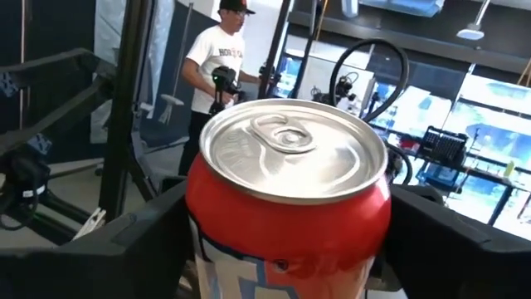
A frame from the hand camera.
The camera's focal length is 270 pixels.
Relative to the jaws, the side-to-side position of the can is 4 mm left.
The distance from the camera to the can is 67 mm.
